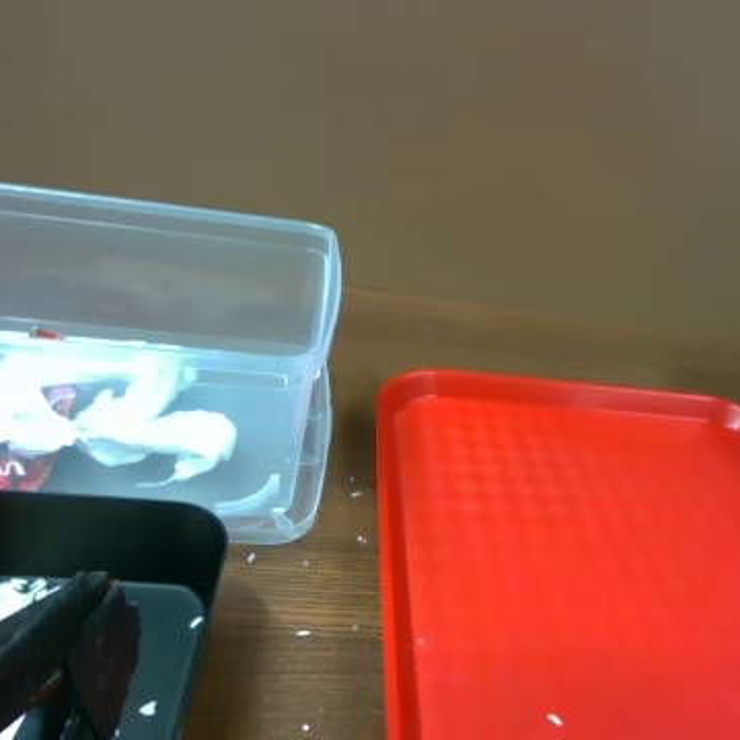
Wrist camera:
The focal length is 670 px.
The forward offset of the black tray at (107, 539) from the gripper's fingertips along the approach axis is 14.9 cm.
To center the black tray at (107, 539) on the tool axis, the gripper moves 14.7 cm to the left and 11.4 cm down.
